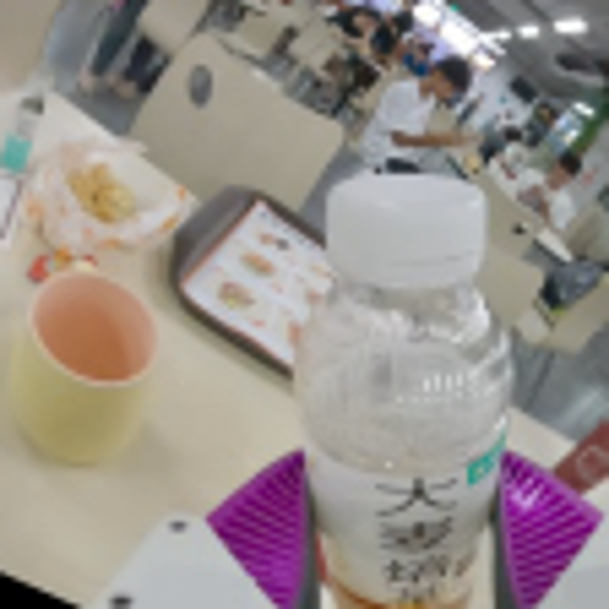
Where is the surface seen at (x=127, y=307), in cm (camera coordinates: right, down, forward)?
(-11.6, 0.3, 29.5)

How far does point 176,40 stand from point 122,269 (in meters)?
1.870

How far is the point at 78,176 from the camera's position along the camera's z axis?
0.416 meters

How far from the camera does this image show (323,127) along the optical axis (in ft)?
2.592

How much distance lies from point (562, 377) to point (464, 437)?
153.10 inches

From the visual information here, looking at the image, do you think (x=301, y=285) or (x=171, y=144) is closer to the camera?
(x=301, y=285)

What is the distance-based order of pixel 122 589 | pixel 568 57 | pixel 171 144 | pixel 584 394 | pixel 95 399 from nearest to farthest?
1. pixel 122 589
2. pixel 95 399
3. pixel 171 144
4. pixel 584 394
5. pixel 568 57

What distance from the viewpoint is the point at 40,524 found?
0.227m

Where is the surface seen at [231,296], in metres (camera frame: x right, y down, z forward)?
(-0.077, -0.008, 0.493)

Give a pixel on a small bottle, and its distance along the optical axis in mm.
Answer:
(24,154), 411 mm

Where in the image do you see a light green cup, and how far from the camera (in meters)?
[89, 345], 0.315 meters

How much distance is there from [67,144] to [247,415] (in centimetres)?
29.8

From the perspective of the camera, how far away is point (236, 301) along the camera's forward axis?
1.608 feet

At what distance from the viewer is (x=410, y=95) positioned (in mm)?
2380

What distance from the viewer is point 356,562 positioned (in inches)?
4.71

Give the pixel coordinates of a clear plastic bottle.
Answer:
(405, 399)

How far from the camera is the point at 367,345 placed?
98 millimetres

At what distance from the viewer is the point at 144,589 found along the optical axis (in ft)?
0.255

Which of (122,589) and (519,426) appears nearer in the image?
(122,589)
